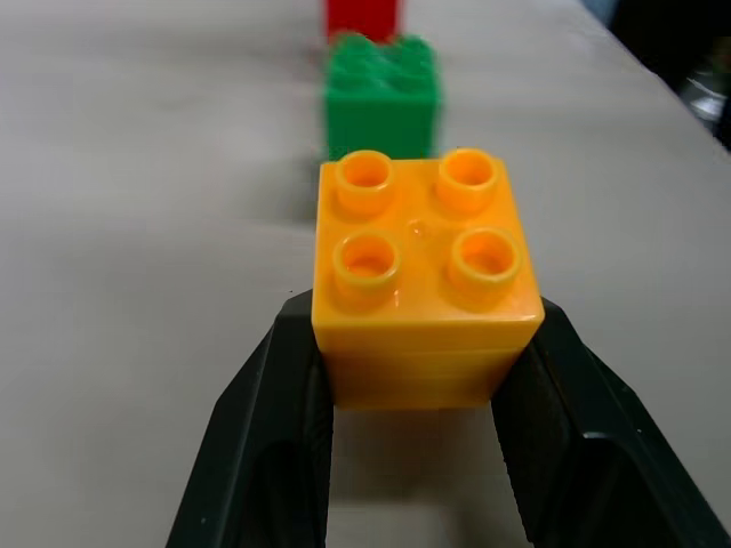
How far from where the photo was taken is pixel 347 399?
8.4cm

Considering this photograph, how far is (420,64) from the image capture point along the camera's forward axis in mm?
126

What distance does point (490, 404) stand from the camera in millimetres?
86

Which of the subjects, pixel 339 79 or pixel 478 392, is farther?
pixel 339 79

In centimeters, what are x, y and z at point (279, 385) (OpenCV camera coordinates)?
(-1.2, 1.6, 6.4)

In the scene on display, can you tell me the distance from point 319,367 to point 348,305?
0.012 meters

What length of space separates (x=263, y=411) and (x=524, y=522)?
47 millimetres

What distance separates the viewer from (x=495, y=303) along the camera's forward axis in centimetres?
6.6

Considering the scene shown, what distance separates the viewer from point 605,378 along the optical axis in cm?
6.5

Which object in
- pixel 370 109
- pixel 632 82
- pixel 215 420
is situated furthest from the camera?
pixel 632 82

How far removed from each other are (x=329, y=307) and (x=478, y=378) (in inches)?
1.20

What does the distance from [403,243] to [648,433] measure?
0.142 feet

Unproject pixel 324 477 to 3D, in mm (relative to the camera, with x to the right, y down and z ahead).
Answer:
(-6, 33, 72)

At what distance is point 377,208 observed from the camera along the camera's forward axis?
0.074 meters

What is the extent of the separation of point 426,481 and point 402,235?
0.045 m

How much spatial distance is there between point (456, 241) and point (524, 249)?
1.3cm

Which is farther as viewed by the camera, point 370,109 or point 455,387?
point 370,109

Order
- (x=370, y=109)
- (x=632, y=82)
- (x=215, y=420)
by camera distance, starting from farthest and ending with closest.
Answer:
(x=632, y=82), (x=370, y=109), (x=215, y=420)

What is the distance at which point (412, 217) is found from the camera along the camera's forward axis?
0.075 meters

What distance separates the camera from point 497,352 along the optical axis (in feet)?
0.238

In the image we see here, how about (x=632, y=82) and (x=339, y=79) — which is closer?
(x=339, y=79)

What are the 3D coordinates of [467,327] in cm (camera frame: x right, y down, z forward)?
(1.5, 0.8, 6.7)

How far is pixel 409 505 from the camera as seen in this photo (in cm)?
8.2
